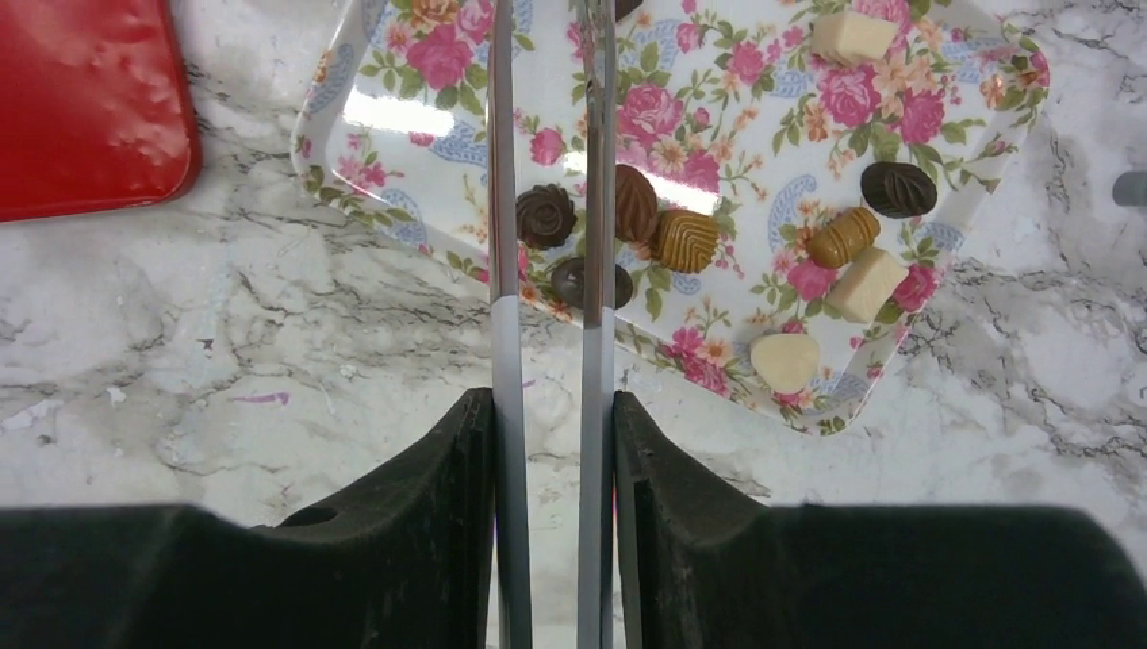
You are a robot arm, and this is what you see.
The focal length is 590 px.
**Question:** For a two-finger grasp, how wide is the dark round chocolate at (897, 188)?
Options: 33 mm | 18 mm
**Answer:** 33 mm

**Question:** Estimate the camera's range to the dark round chocolate at (897, 188).
Options: 563 mm | 1154 mm | 275 mm
**Answer:** 275 mm

**Question:** Tell me how far into the scene the brown chocolate at (841, 239) sits, measured from the camera.
Options: 277 mm | 412 mm
**Answer:** 277 mm

**Question:** So how far is the dark round chocolate at (897, 188) from the flower-patterned tray at (754, 127)?
Options: 74 mm | 47 mm
**Answer:** 74 mm

**Question:** For this image, determine the depth of the flower-patterned tray.
Options: 124 mm | 272 mm | 1305 mm | 596 mm
**Answer:** 272 mm

